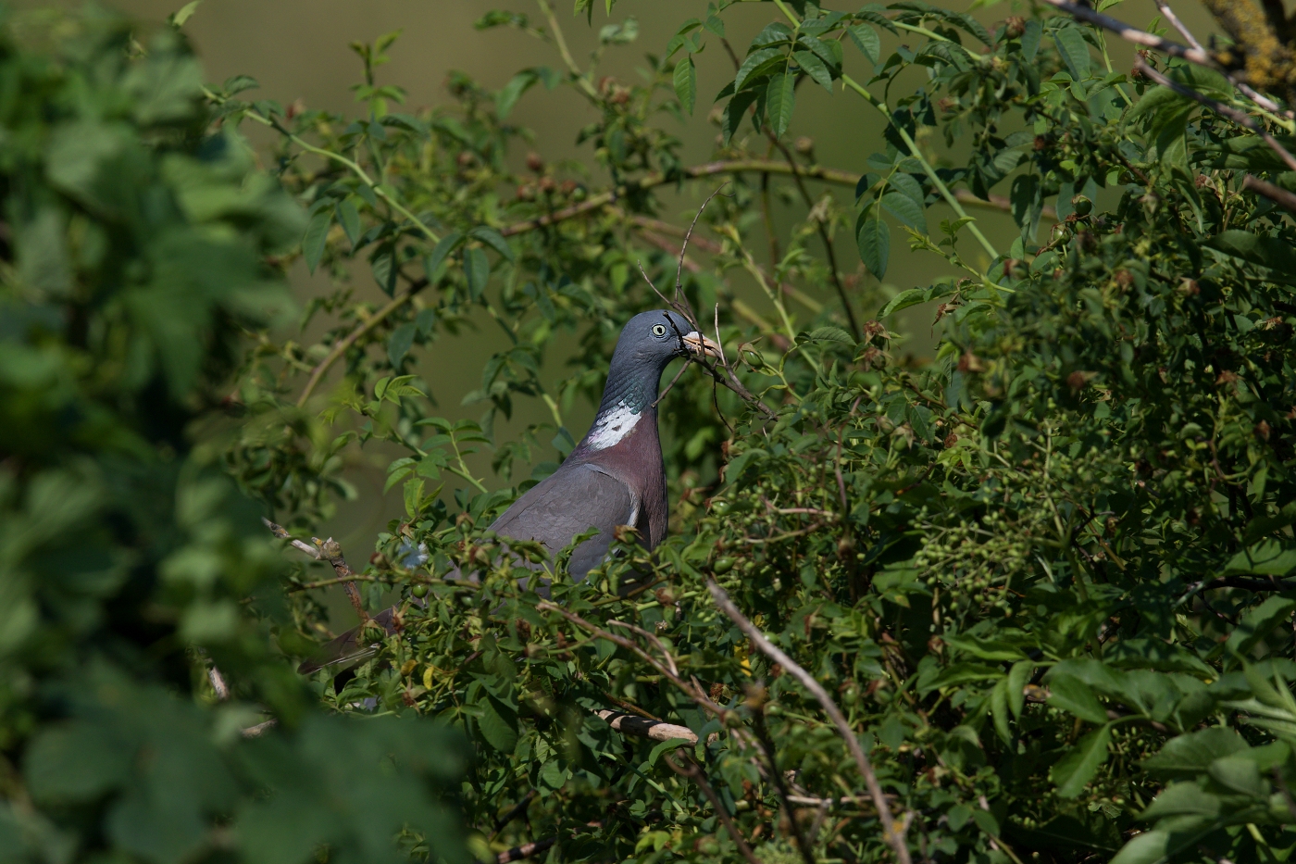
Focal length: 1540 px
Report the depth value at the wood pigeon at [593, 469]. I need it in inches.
Somewhere near 43.8 in.
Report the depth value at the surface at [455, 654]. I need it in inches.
Somewhere near 29.1 in.
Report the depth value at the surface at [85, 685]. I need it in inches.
Somewhere near 19.8 in.
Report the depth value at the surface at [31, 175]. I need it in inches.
Somewhere near 20.3 in.
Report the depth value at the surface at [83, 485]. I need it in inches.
Somewhere near 19.9 in.
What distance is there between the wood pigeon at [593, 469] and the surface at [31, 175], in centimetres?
They're about 63.1 cm apart.
